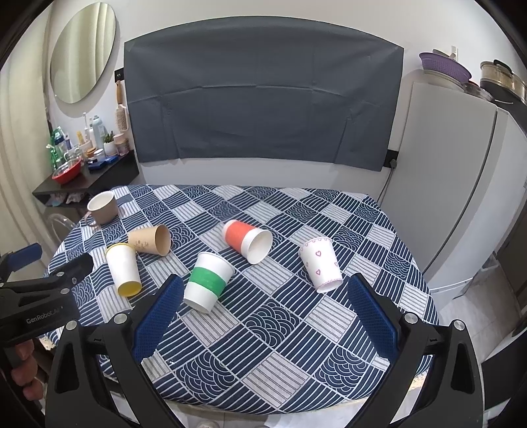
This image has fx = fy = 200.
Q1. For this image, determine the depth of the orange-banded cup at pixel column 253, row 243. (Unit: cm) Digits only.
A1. 39.1

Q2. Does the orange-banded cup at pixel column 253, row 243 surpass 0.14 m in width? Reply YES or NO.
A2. NO

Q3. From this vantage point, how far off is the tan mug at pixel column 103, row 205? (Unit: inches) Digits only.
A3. 17.2

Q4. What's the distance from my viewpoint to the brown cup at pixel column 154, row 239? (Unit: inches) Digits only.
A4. 14.5

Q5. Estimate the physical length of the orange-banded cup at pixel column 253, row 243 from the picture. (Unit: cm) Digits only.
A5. 10.1

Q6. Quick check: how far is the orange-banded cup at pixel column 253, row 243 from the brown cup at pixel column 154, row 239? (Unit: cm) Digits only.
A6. 20.3

